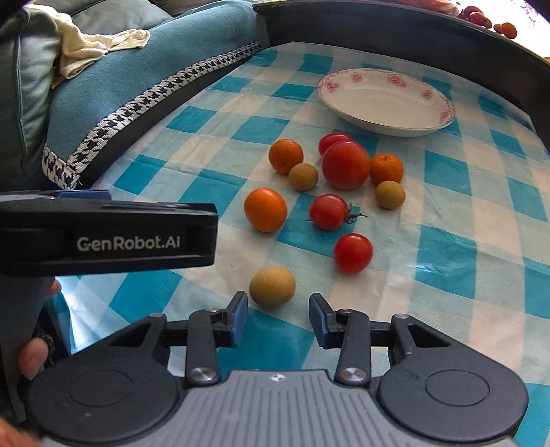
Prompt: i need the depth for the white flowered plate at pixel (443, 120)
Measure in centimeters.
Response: 23.3 centimeters

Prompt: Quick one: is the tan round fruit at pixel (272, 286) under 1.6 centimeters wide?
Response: no

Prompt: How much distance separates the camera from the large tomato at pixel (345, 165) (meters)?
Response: 0.202 meters

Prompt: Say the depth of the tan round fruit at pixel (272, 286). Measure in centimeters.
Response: 15.2 centimeters

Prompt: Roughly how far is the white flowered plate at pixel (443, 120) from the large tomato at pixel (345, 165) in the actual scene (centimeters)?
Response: 16.4 centimeters

